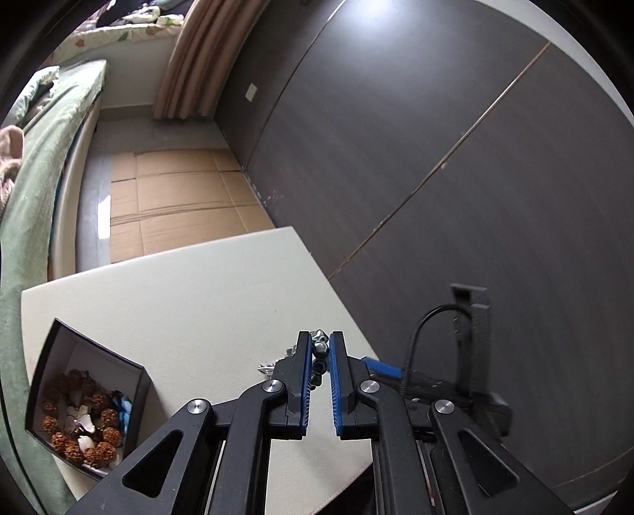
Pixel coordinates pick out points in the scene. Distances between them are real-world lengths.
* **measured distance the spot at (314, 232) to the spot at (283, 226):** 188 mm
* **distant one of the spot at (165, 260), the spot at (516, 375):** the spot at (516, 375)
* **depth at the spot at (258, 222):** 1011 mm
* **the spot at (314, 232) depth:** 885 mm
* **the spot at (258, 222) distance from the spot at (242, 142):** 518 mm
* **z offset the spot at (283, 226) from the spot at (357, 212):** 277 mm
